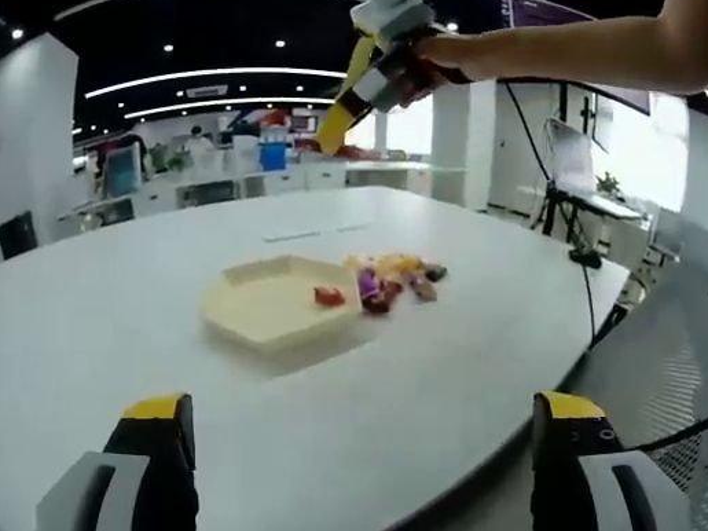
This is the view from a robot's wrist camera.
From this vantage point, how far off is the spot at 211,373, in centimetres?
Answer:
25.2 cm
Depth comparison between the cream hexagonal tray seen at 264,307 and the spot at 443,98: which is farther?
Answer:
The spot at 443,98
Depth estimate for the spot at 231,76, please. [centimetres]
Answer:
455.2 cm
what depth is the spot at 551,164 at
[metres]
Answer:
0.739 m
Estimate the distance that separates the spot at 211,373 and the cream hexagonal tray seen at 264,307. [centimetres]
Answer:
12.5 cm
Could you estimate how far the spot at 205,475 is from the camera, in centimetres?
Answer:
14.9 cm
